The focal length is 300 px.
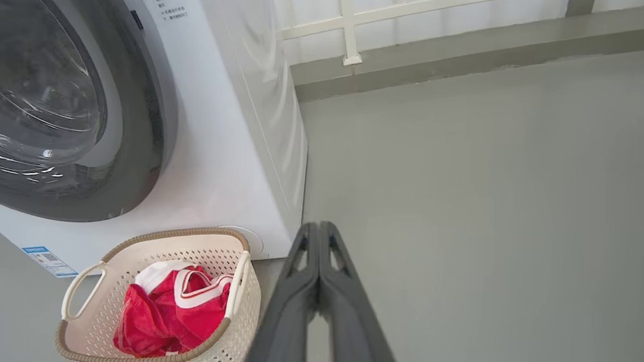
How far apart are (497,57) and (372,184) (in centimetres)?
75.8

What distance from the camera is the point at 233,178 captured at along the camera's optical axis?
478mm

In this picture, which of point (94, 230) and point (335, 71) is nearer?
point (94, 230)

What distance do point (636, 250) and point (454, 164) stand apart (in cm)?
37.8

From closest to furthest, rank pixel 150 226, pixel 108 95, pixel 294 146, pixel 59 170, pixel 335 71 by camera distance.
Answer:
pixel 108 95
pixel 59 170
pixel 150 226
pixel 294 146
pixel 335 71

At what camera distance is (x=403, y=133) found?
948mm

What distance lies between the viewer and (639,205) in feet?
1.905

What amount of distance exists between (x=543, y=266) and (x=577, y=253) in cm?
6.7

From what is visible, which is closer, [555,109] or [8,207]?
[8,207]

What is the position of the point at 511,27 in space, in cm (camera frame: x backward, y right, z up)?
(-128.3, 75.7, 61.2)

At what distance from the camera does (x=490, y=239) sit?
0.585 meters

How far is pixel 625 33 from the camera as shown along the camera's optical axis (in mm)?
1064

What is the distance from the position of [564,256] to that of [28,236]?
3.383ft

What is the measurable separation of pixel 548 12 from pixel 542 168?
93.5 cm

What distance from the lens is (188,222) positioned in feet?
1.780

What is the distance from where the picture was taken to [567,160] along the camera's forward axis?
71.7cm

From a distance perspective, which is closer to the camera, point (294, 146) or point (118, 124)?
point (118, 124)

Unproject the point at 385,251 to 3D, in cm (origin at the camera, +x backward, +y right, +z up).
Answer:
(-60.8, 12.6, -14.3)

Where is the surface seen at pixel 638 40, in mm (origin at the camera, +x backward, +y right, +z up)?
(-1064, 1078, 478)

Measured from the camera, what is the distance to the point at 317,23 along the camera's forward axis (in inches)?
48.83

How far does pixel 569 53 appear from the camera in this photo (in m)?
1.111

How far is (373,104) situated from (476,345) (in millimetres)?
884

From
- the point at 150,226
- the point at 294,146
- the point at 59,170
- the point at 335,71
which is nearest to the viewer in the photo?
the point at 59,170
